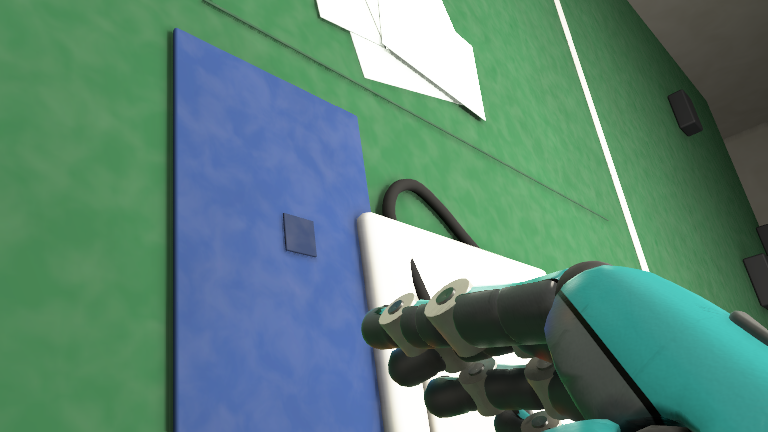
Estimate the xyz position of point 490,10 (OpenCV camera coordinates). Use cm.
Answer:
(29.3, -56.6, 169.6)

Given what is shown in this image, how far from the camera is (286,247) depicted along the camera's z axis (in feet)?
2.425

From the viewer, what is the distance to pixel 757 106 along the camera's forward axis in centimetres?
682.5

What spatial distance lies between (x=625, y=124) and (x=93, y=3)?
2.170 metres

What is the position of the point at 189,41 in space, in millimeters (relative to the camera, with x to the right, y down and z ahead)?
(-237, -212, 750)

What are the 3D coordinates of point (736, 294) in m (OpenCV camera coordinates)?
(1.635, 0.364, 2.855)

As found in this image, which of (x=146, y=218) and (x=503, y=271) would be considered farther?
(x=503, y=271)

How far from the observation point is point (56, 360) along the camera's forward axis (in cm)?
51.0

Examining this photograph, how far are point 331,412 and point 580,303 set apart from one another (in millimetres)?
663

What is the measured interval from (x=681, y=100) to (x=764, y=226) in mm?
1446

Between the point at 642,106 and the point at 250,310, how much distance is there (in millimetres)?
2614

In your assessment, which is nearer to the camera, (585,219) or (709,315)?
(709,315)

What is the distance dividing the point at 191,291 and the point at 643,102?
8.983 feet

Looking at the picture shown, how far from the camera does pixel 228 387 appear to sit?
61.1 cm

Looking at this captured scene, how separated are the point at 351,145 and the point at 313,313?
296mm

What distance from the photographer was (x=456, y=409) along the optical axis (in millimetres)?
136

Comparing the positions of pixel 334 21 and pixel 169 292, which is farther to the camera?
pixel 334 21

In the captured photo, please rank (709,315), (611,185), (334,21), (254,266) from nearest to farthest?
(709,315) < (254,266) < (334,21) < (611,185)

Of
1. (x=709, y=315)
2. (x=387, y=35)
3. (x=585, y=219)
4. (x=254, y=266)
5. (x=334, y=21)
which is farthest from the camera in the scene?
(x=585, y=219)

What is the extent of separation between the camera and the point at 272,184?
0.766 meters

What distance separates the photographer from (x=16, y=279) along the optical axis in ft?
1.675

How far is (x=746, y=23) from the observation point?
5423 mm

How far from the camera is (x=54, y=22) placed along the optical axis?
2.067 ft
